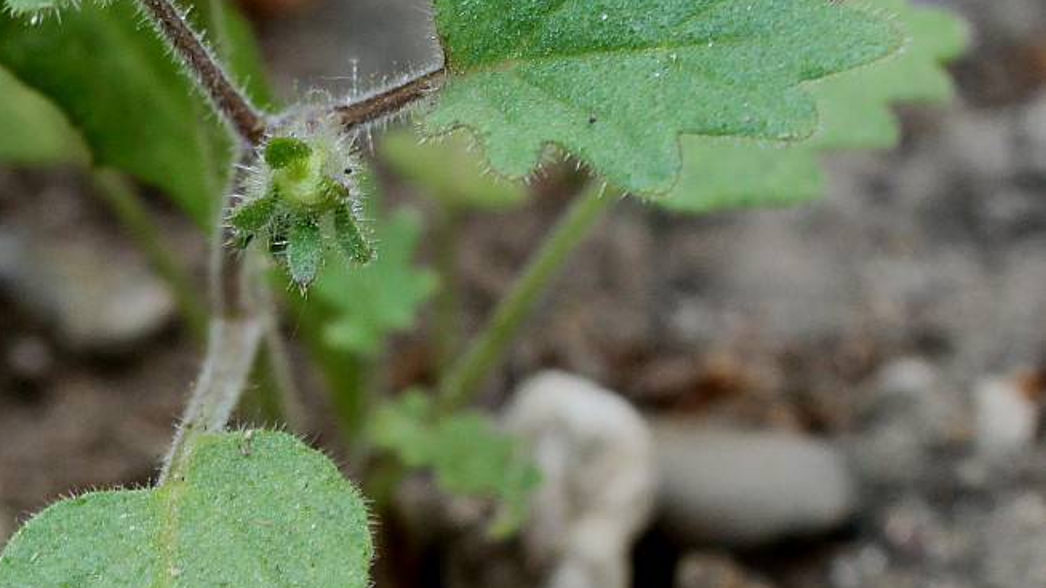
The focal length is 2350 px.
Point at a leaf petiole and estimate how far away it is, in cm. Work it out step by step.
Pixel: (523, 296)
Opposite edges: (439, 411), (603, 182)
Apparent size = √((603 - 439)² + (411 - 182)²) = 282 px
Physical size ≈ 1.8 cm
Distance = focal length × physical size / apparent size = 2350 × 1.8 / 282 = 15.0 cm
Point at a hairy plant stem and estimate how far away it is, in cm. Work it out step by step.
Pixel: (221, 355)
Opposite edges: (179, 473), (250, 250)
Apparent size = √((250 - 179)² + (473 - 250)²) = 234 px
Physical size ≈ 1.3 cm
Distance = focal length × physical size / apparent size = 2350 × 1.3 / 234 = 13.1 cm
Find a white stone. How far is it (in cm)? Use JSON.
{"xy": [573, 531], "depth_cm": 14.6}
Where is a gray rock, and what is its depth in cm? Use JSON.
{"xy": [75, 288], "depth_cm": 17.4}
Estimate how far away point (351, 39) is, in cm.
19.1
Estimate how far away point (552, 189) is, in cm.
18.1
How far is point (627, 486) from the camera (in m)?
0.148
